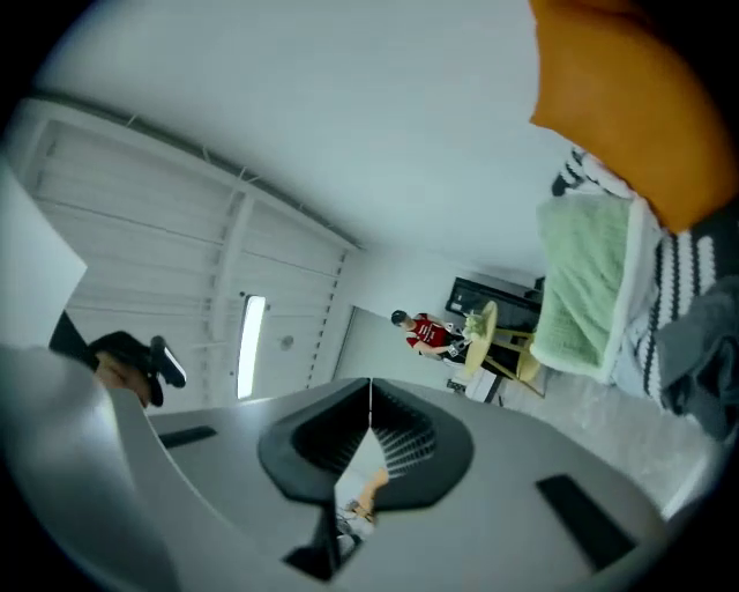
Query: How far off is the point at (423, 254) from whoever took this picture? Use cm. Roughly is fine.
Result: about 212 cm
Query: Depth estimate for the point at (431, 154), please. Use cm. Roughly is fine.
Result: about 60 cm
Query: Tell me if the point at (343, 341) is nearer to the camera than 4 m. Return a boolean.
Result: true
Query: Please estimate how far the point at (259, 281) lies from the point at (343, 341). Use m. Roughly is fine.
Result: about 1.65 m
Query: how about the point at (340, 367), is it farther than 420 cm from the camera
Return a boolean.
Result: false
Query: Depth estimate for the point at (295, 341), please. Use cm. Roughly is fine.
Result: about 220 cm
